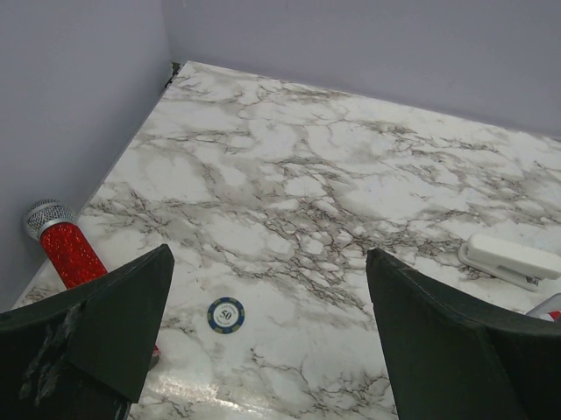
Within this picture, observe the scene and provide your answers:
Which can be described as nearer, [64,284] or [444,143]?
[64,284]

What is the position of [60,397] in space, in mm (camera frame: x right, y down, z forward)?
(-49, 41, 76)

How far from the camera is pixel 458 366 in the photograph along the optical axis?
7.3 cm

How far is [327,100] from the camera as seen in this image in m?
0.619

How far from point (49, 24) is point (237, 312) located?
0.371 m

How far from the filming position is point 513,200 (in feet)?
1.697

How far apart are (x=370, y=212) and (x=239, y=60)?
1.269ft

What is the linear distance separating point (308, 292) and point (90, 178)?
0.339 m

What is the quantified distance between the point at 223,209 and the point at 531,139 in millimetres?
569

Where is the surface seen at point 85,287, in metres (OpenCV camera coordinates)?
(-0.057, 0.021, 0.099)

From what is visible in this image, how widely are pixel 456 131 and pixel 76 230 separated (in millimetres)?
604

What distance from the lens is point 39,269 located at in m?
0.413

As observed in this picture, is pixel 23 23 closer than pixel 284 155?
Yes

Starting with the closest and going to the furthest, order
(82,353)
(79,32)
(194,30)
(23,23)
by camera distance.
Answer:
(82,353) < (23,23) < (79,32) < (194,30)

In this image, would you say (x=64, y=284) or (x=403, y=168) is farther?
(x=403, y=168)

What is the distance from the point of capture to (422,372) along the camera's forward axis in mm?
92

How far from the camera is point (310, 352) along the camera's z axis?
1.167ft

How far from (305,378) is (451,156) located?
428 millimetres

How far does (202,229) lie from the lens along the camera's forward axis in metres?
0.429

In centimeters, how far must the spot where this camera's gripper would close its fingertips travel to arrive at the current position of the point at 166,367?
24.9

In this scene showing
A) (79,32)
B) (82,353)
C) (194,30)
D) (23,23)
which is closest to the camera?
(82,353)

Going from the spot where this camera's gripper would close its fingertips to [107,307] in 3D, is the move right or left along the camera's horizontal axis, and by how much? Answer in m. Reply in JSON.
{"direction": "left", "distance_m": 0.042}

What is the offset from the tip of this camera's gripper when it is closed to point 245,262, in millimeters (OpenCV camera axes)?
(-38, 39, 260)

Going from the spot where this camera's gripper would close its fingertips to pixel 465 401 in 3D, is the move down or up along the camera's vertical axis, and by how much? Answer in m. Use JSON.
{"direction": "down", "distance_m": 0.021}

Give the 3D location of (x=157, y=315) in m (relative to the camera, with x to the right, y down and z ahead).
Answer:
(-0.048, 0.039, 0.132)

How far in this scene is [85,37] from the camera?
42.2 centimetres

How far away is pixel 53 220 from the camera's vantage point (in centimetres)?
37.0
